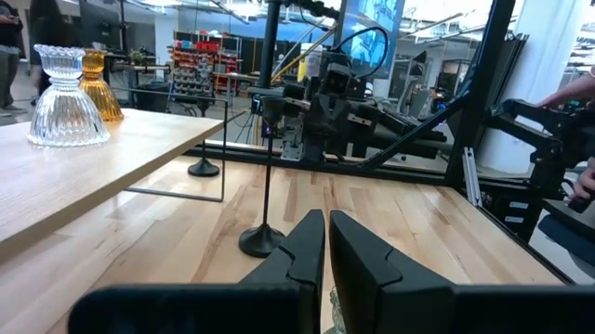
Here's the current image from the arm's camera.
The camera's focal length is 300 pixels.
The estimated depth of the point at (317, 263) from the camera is 6.8 cm.
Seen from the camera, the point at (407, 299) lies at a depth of 4.8 cm.
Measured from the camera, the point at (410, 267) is 6.5 cm away.
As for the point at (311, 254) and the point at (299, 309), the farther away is the point at (311, 254).
